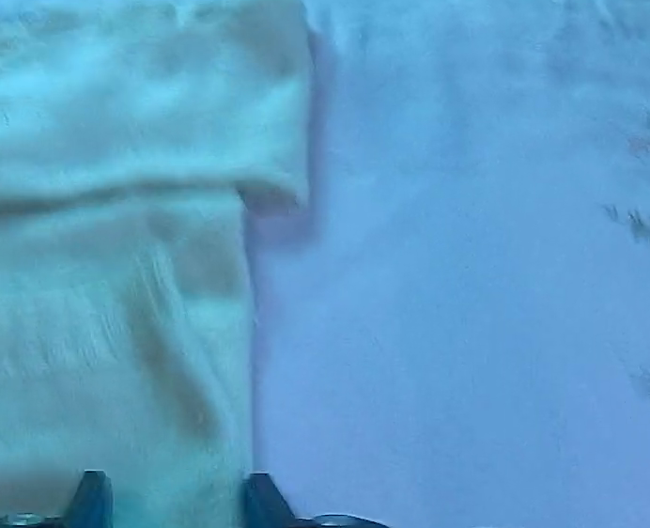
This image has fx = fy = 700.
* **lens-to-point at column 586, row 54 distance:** 15.2 in
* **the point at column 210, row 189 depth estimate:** 10.0 in
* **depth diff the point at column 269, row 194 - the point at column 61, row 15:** -4.7 in
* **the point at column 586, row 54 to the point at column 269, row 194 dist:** 9.5 in
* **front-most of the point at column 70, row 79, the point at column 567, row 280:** The point at column 567, row 280
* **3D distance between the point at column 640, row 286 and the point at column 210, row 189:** 6.4 in
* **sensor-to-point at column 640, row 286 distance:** 9.6 in
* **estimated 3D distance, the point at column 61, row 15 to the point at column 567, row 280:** 12.3 in
